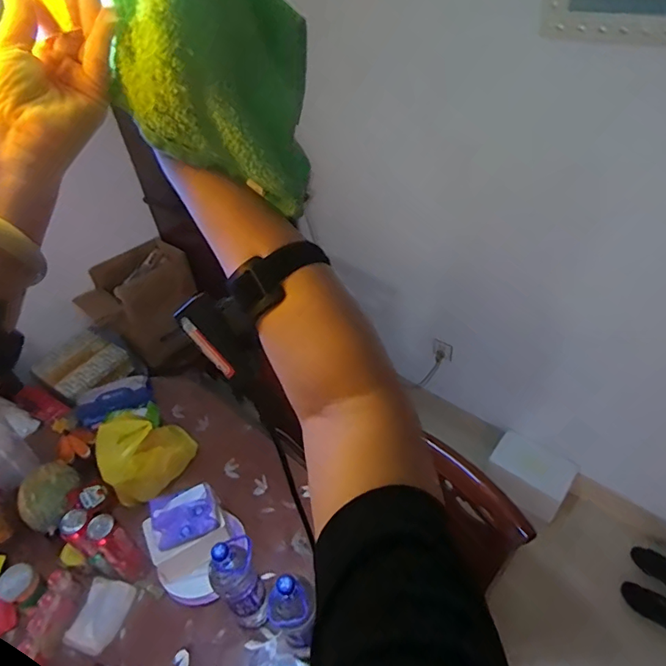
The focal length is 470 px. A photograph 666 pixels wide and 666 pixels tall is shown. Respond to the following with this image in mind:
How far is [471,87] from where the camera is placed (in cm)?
152.0

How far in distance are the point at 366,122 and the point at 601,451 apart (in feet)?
5.039

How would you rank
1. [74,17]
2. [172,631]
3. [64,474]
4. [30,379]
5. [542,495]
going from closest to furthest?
[74,17] → [172,631] → [64,474] → [30,379] → [542,495]

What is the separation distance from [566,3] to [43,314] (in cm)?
177.2

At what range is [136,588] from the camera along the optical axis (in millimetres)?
1088

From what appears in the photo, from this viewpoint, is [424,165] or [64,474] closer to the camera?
[64,474]

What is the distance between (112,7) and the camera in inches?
11.10

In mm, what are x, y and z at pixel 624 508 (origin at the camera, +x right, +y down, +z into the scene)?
(1109, 663, 1782)

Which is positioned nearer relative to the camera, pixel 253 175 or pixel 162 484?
pixel 253 175

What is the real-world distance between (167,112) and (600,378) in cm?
186.5

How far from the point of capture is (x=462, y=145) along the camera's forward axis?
1653 mm

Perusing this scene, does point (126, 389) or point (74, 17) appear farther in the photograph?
point (126, 389)

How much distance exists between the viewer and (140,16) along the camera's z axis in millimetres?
268

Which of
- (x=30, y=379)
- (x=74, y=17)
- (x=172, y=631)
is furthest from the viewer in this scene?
(x=30, y=379)

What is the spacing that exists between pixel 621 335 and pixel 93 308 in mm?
1904

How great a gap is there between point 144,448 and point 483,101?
59.30 inches

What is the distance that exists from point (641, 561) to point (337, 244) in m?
1.623

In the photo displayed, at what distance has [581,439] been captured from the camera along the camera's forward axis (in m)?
1.817

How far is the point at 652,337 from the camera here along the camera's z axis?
1.603m

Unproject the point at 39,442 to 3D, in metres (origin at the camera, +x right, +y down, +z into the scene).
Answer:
(-0.895, 0.332, 1.463)

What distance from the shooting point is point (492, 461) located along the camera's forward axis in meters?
1.925

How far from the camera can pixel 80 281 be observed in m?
1.696

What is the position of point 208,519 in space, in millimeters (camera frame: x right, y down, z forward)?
(-269, 404, 1041)
